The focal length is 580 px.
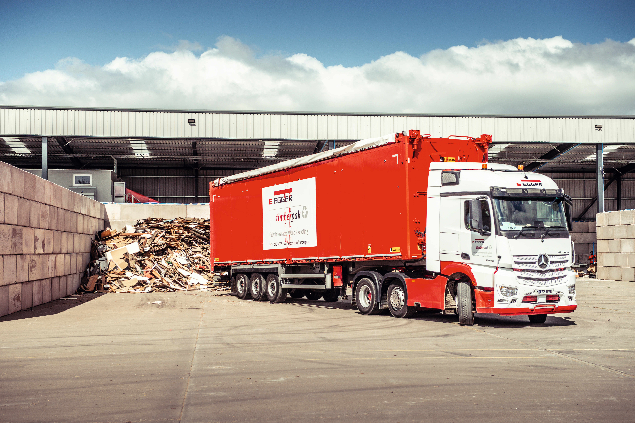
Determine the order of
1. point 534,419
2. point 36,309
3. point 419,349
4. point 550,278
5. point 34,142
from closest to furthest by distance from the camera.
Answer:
point 534,419
point 419,349
point 550,278
point 36,309
point 34,142

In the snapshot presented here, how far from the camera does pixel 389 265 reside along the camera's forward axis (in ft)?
45.5

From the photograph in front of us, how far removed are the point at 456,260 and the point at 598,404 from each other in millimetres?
6518

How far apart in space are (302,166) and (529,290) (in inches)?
305

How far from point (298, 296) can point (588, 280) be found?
1831 centimetres

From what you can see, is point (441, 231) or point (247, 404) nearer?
point (247, 404)

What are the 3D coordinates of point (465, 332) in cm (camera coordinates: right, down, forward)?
(293, 240, 1140)

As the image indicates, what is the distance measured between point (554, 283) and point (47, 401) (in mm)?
9742

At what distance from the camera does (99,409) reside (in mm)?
5707

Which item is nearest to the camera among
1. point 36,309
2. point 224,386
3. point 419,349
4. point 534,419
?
point 534,419

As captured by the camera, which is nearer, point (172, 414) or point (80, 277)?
point (172, 414)

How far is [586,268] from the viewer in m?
36.9

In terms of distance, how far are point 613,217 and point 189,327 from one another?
81.1 feet

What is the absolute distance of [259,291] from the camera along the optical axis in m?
19.5

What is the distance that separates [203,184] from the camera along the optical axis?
4500cm

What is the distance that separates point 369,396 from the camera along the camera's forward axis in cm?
614

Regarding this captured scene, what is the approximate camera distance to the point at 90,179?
110 ft

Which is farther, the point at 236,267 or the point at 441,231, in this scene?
the point at 236,267

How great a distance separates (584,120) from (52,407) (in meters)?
35.9

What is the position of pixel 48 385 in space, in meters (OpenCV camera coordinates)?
(-3.16, 2.04, 6.77)

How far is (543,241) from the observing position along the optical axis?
38.8ft

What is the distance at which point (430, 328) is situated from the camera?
39.2 feet

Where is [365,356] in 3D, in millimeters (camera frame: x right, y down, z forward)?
(724, 2183, 8695)
